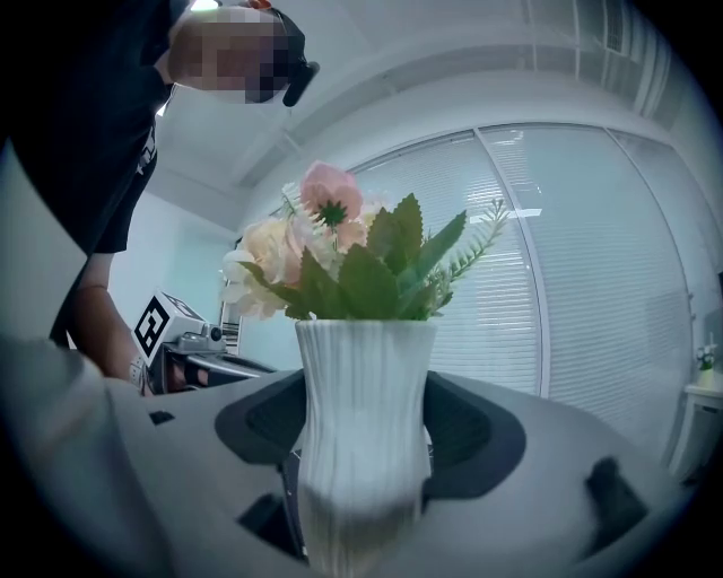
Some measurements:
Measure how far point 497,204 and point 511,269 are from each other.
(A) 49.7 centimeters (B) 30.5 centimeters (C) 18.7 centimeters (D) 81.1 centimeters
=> B
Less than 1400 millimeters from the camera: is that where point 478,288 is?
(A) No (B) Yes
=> B
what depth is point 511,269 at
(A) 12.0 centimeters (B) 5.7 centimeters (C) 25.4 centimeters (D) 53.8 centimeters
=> D
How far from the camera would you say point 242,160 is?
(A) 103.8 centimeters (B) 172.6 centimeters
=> B
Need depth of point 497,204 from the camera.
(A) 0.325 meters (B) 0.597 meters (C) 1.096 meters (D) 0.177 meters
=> B
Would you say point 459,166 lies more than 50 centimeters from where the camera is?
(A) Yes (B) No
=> A
